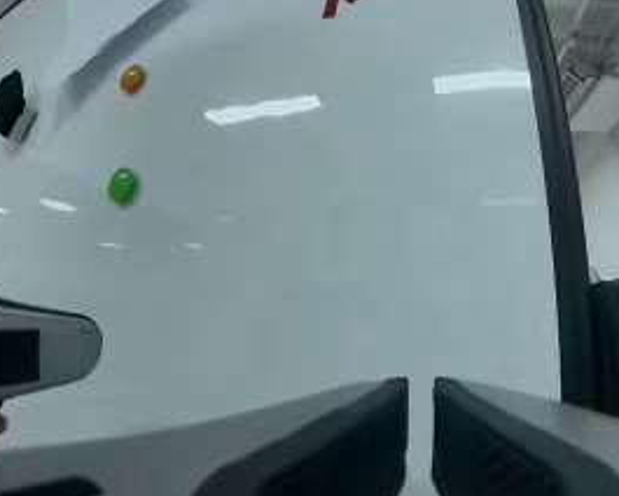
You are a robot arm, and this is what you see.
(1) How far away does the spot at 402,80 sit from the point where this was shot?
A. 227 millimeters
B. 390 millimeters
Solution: A. 227 millimeters
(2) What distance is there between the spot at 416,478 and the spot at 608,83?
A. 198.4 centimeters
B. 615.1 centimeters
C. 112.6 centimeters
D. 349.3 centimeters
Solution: D. 349.3 centimeters
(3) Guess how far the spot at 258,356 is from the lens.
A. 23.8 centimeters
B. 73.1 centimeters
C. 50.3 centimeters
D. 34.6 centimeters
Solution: A. 23.8 centimeters
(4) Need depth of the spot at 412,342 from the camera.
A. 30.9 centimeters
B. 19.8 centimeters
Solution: B. 19.8 centimeters
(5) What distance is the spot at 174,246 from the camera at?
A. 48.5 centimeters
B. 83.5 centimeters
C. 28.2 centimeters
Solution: C. 28.2 centimeters
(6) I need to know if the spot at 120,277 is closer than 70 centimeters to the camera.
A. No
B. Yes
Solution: B. Yes
